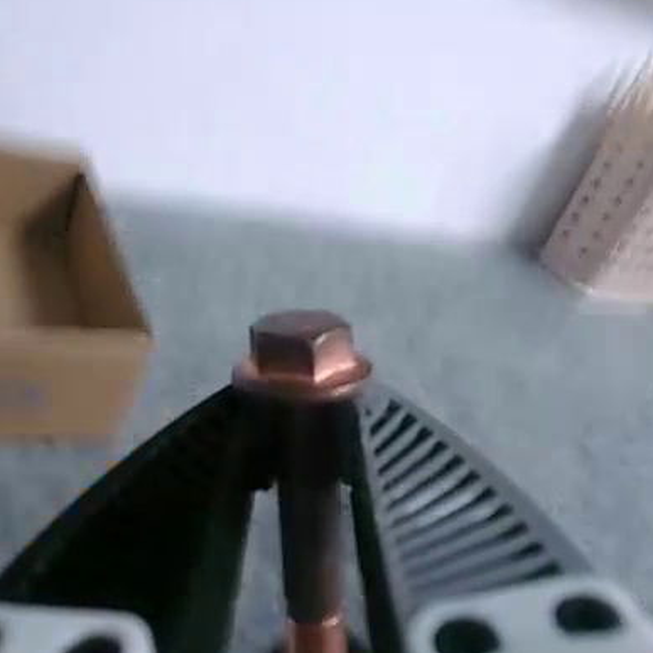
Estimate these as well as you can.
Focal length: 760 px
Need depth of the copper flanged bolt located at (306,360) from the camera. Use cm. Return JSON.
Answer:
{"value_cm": 12}
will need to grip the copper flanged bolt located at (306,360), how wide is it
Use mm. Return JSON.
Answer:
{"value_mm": 18}
